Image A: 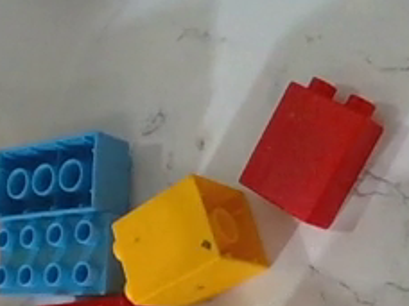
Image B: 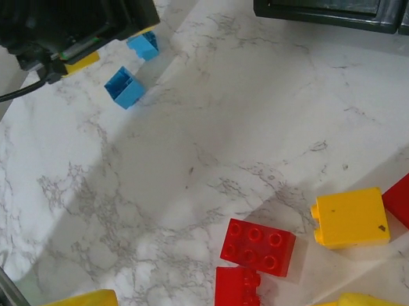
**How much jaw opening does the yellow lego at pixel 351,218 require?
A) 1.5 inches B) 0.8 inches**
A

